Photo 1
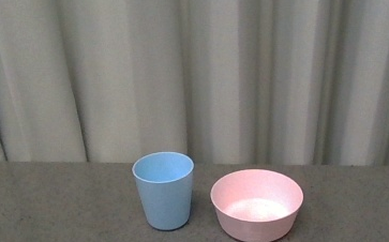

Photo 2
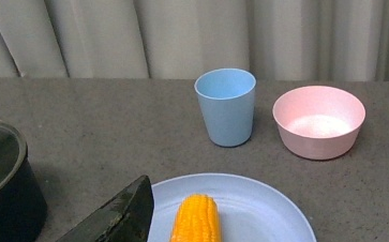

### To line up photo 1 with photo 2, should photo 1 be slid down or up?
Up.

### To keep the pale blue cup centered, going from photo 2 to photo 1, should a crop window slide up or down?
Down.

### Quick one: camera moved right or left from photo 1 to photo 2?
Left.

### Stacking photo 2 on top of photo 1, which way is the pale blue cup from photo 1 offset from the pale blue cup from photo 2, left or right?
Left.

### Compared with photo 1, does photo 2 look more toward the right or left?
Left.

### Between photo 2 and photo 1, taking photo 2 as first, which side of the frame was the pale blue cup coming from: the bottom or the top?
The top.

